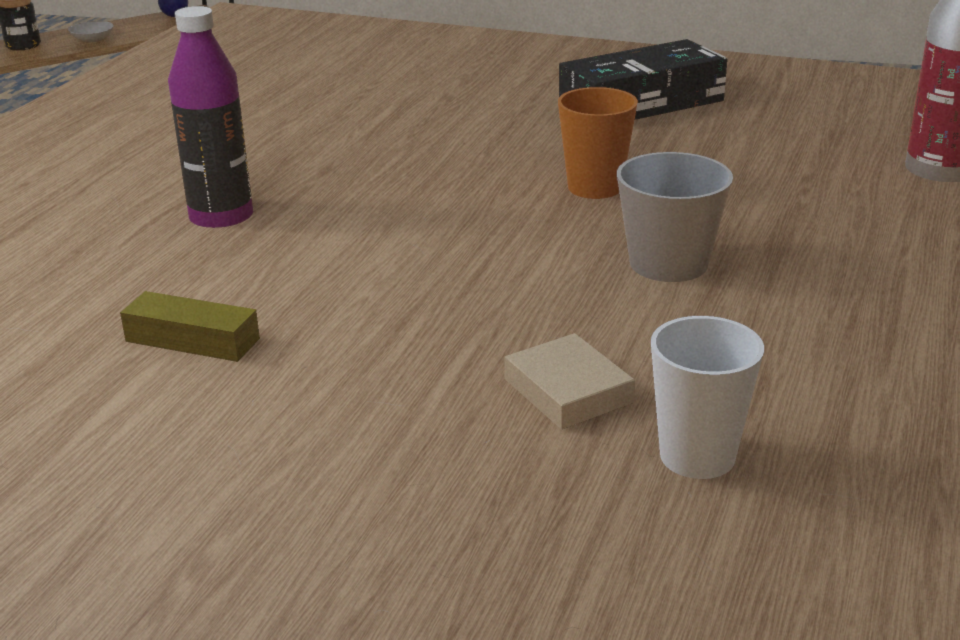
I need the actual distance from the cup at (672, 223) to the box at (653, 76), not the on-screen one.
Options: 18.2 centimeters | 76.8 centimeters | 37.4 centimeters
37.4 centimeters
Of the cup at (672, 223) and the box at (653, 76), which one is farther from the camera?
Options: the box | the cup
the box
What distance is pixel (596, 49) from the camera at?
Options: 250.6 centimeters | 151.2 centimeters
151.2 centimeters
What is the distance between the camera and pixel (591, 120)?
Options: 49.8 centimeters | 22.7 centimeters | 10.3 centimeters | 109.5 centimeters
109.5 centimeters
